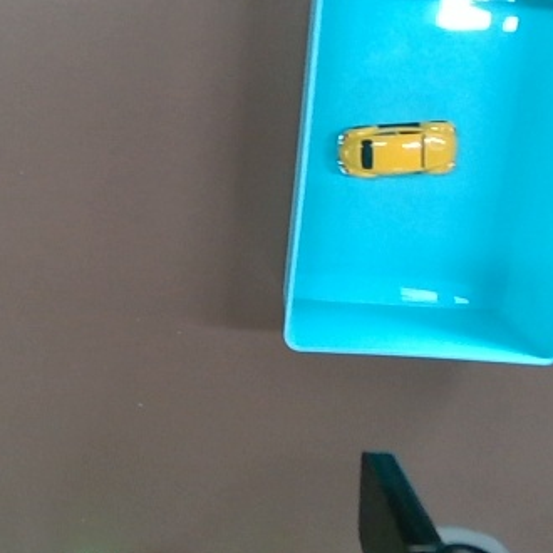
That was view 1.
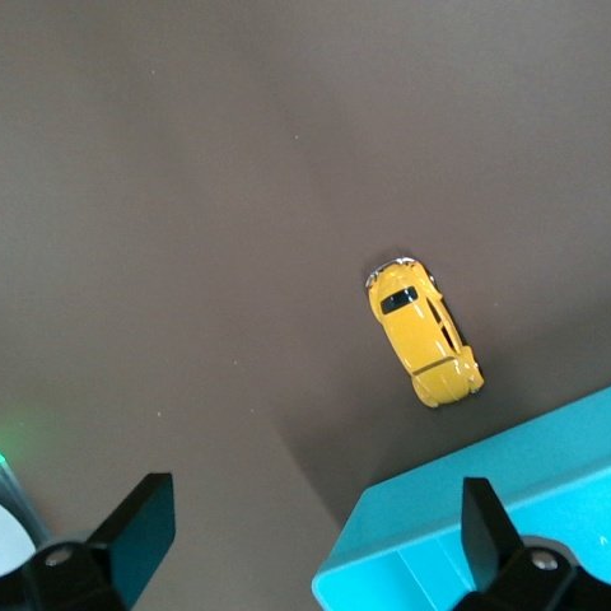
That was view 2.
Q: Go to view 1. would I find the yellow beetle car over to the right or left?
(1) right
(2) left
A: (1) right
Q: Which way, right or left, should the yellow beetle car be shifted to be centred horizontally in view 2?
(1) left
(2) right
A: (1) left
